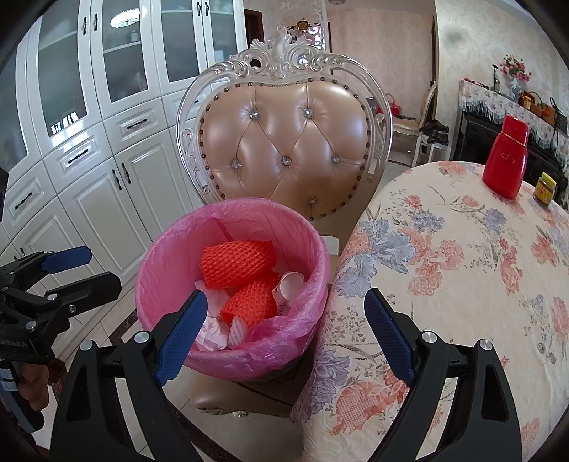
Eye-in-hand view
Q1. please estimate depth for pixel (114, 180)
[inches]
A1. The camera is 34.8 inches from pixel (114, 180).

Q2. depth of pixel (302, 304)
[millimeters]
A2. It's roughly 189 millimeters from the lens.

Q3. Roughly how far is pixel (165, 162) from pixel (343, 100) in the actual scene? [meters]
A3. Approximately 1.117 meters.

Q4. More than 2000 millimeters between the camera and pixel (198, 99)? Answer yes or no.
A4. No

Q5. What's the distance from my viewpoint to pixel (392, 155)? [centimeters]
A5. It's roughly 248.5 centimeters from the lens.

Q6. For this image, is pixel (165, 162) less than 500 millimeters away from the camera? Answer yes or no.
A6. No

